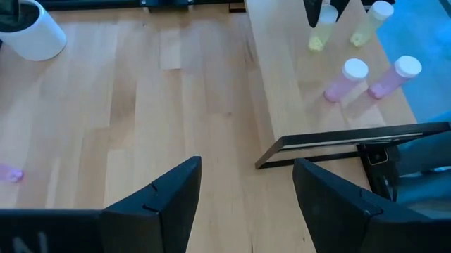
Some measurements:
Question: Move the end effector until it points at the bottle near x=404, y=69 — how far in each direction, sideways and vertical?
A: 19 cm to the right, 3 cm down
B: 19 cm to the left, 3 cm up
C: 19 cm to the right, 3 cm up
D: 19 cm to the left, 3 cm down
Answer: C

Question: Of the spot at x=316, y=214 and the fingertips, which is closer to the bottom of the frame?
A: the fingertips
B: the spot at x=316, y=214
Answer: B

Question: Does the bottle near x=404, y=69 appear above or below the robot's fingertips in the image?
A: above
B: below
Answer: A

